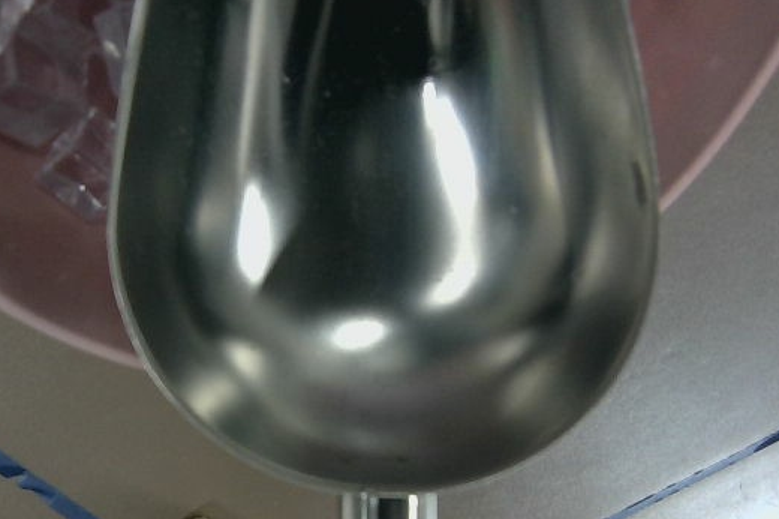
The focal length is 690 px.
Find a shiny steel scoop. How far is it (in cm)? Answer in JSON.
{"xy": [387, 201], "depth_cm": 10.7}
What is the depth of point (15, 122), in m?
0.158
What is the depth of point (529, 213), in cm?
11.2
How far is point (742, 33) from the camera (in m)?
0.151
